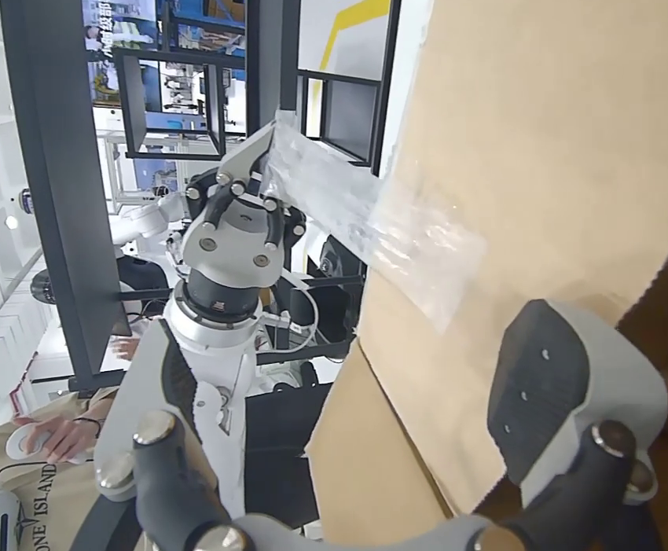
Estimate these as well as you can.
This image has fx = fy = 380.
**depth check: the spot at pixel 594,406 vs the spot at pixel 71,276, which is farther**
the spot at pixel 71,276

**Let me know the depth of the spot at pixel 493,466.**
roughly 12.5cm

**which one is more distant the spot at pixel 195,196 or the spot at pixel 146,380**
the spot at pixel 195,196

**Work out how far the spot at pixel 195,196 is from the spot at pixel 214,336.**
roughly 11.8cm

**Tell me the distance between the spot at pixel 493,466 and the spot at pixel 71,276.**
roughly 65.4cm

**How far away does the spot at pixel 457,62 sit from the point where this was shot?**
roughly 12.7cm

